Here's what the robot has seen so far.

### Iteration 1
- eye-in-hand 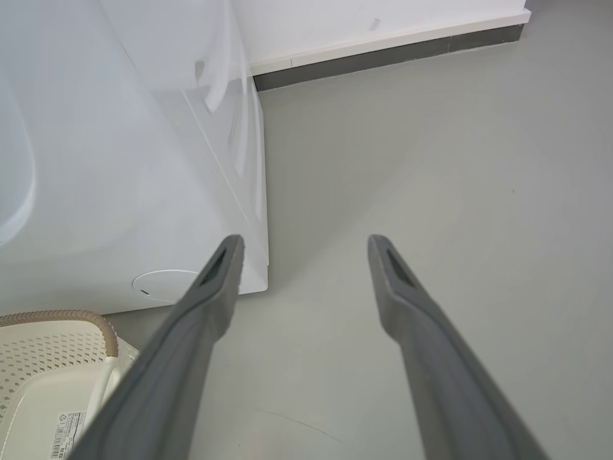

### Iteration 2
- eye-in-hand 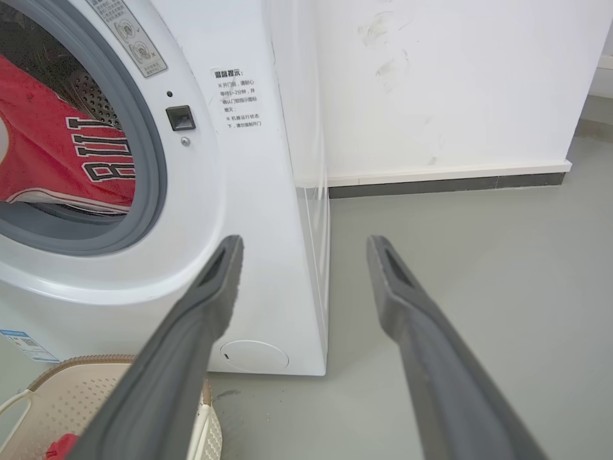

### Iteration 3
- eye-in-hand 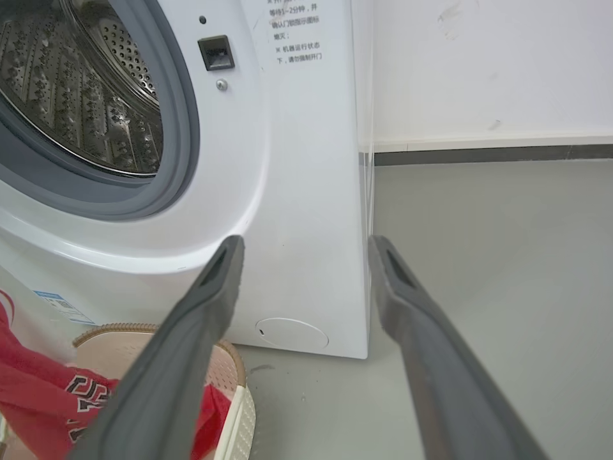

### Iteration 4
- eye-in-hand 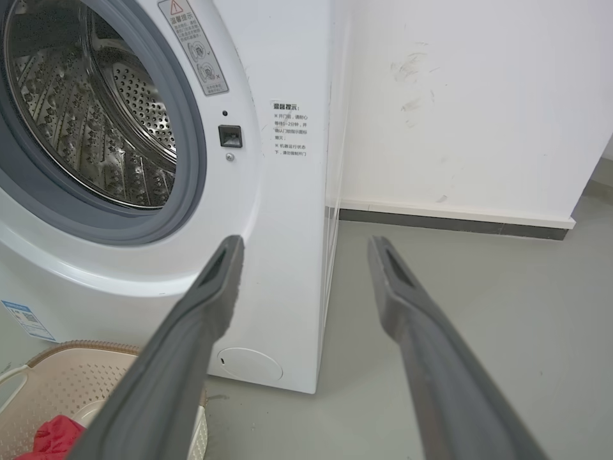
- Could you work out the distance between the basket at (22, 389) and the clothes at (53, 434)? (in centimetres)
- 8.6 cm.
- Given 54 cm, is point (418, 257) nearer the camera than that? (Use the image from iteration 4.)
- No.
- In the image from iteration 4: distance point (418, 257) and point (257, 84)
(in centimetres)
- 75.8 cm.
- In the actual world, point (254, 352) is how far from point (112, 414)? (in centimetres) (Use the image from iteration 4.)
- 48.6 cm.
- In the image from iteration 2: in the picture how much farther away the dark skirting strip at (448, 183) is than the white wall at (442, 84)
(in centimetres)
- 17.2 cm.
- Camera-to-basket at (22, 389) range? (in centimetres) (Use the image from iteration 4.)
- 45.1 cm.
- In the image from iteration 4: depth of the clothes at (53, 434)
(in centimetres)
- 43.9 cm.
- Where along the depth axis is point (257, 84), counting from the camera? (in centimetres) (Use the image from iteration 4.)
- 26.2 cm.
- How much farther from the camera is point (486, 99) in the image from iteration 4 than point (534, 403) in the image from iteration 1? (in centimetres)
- 39.1 cm.
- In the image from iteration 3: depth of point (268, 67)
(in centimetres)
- 20.9 cm.
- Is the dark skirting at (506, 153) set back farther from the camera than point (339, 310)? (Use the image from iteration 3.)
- Yes.
